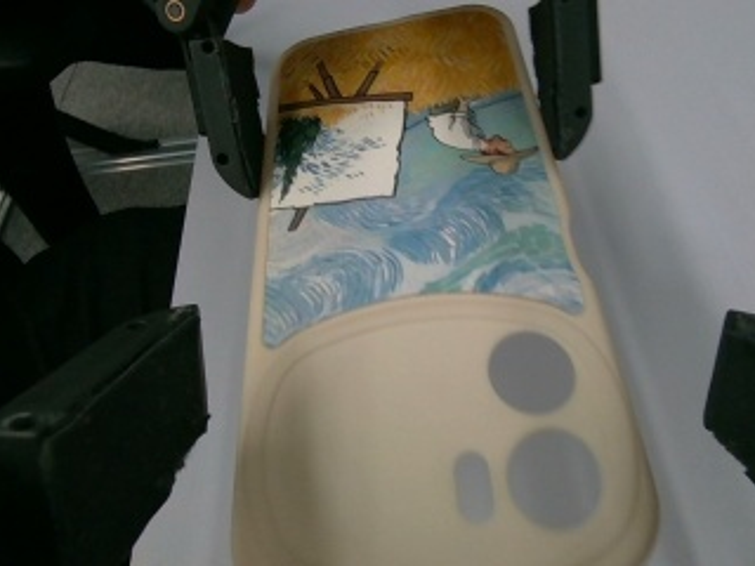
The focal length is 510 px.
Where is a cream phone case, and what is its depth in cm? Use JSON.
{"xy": [442, 446], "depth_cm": 10.4}
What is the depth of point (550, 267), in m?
0.12
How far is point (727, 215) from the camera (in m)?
0.27
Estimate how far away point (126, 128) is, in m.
1.04
